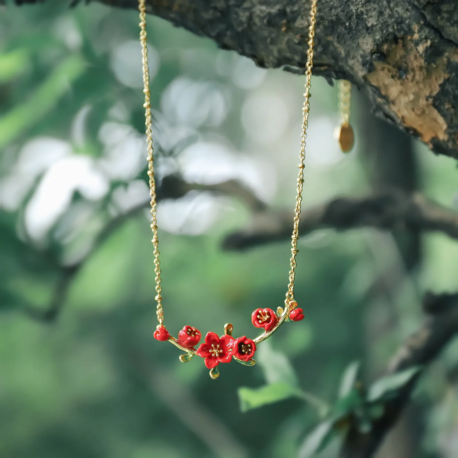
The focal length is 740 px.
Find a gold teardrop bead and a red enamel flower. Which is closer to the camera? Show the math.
Gold teardrop bead: pixel (345, 137), depth ~ 25.8 cm
Red enamel flower: pixel (216, 349), depth ~ 22.7 cm
Comparison: 22.7 < 25.8
Closer to the camera: red enamel flower
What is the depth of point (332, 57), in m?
0.222
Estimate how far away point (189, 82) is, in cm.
36.1
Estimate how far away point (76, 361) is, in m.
0.383
